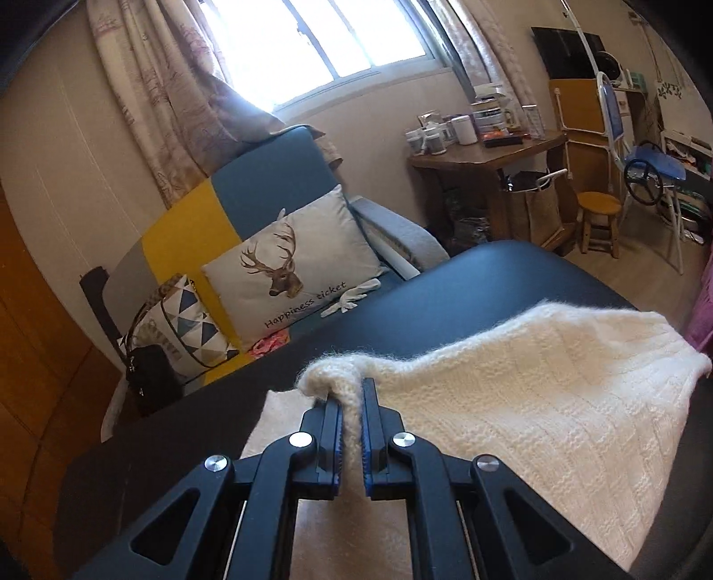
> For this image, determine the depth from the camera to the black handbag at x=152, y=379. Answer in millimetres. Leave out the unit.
709
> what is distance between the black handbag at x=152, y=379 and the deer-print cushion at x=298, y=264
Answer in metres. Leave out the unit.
0.615
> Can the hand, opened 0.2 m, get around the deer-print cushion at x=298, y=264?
nope
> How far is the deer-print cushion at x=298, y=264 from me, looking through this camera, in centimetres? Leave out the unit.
76.3
